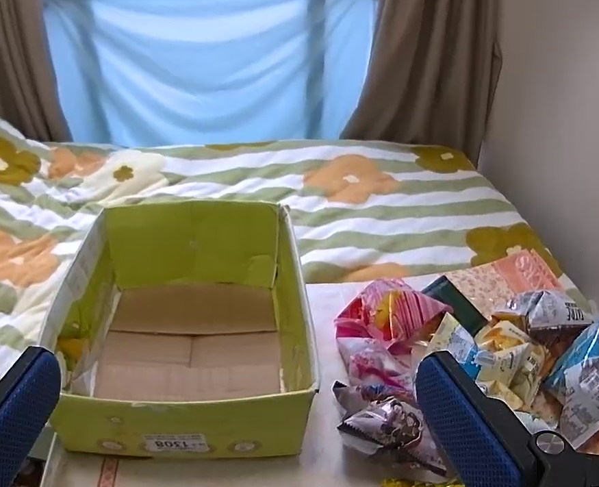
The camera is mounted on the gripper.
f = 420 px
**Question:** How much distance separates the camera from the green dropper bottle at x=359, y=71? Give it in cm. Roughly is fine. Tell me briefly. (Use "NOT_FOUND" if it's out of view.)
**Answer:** NOT_FOUND

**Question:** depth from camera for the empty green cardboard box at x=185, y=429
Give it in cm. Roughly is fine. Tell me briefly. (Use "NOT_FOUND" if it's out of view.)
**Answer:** Its depth is about 28 centimeters.

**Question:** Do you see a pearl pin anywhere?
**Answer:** no

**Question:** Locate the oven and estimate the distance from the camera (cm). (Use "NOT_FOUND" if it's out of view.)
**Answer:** NOT_FOUND

